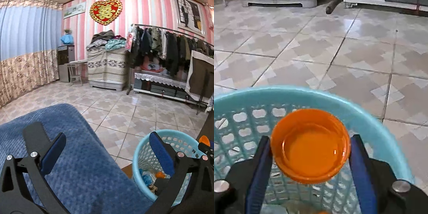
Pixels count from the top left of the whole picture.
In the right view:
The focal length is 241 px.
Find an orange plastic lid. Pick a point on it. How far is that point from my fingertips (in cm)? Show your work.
Where the fingertips would meet: at (311, 144), depth ≈ 12.9 cm
Orange plastic lid: at (311, 146), depth ≈ 11.5 cm
Forward = object depth - fingertip depth = 11.5 - 12.9 = -1.4 cm
Right of the fingertips ≈ 0.0 cm
Down from the fingertips ≈ -0.3 cm
Straight-line distance = sqrt(forward^2 + right^2 + down^2) = sqrt((-1.4)^2 + 0.0^2 + (-0.3)^2) = 1.4 cm
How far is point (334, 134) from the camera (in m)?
0.12
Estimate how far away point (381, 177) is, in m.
0.08
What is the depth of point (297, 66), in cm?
121.0
